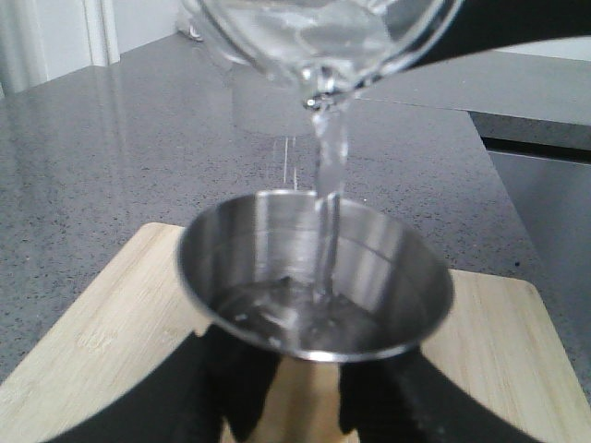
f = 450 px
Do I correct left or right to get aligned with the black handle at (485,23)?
Right
